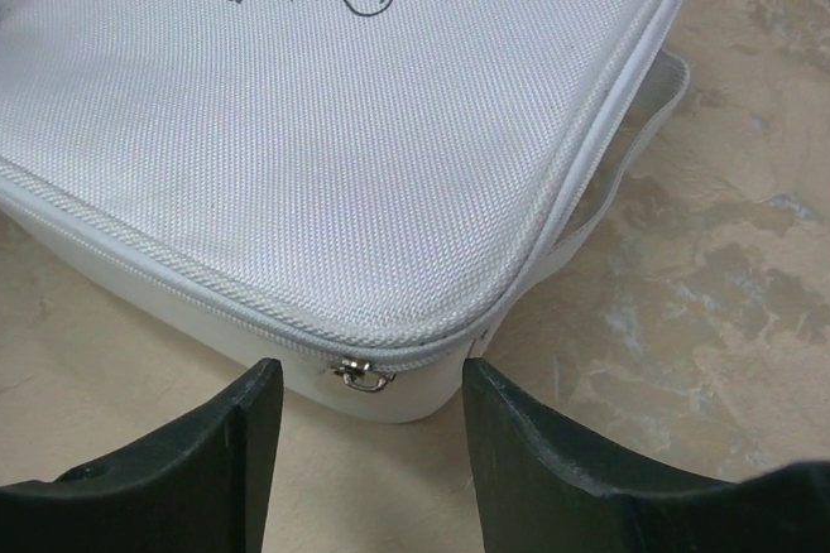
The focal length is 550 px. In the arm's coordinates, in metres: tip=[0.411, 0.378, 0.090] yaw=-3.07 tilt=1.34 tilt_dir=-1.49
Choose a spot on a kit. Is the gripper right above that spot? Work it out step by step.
Kit: at (306, 167)
Where the gripper would land: (372, 367)
Error right in the image ≈ -0.018 m
Error up in the image ≈ 0.055 m
Image right, in the arm's axes = (cos(yaw), sin(yaw)) = (cos(-3.07), sin(-3.07)) = (-0.997, -0.072)
Image up, in the arm's axes = (-sin(yaw), cos(yaw)) = (0.072, -0.997)
Move = error right × image right + error up × image up = -0.018 × (-0.997, -0.072) + 0.055 × (0.072, -0.997) = (0.022, -0.054) m
New position = tip + move = (0.411, 0.378) + (0.022, -0.054) = (0.433, 0.324) m
Length of the move = √(0.022² + (-0.054)²) = 0.058 m
Lined up (within 0.02 m)? 0.058 ≥ 0.02, so no
